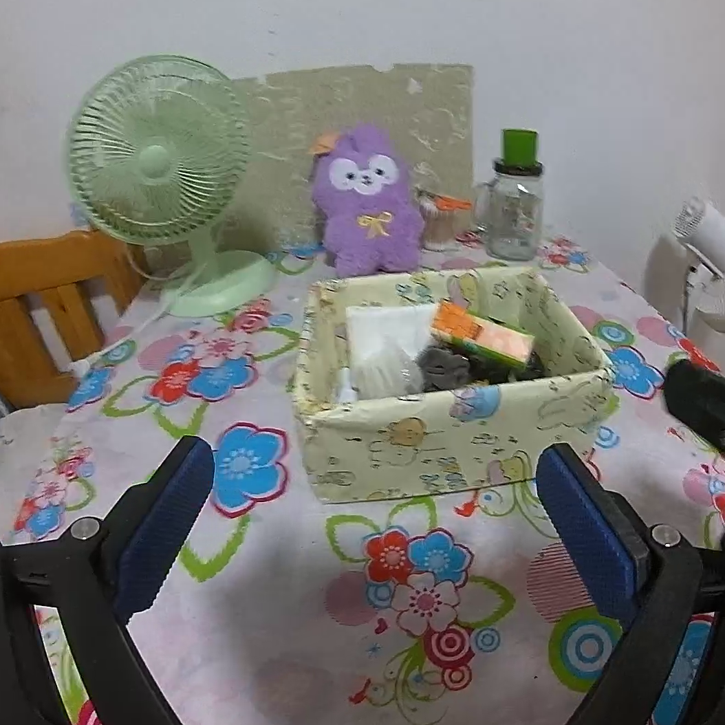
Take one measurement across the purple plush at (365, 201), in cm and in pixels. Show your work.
Physical size ≈ 12.3 cm
Edges: (324, 212), (410, 191)
Size in pixels = sqrt((410 - 324)^2 + (212 - 191)^2) = 89 px
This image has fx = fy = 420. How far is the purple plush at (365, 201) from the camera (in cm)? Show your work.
Distance from the camera = focal length * physical size / size in pixels = 420 * 12.3 / 89 = 58.0 cm
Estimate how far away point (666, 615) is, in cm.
4.6
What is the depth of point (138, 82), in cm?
33.3
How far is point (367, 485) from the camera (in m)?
0.261
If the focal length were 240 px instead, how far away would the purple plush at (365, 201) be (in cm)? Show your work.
Distance from the camera = focal length * physical size / size in pixels = 240 * 12.3 / 89 = 33.2 cm
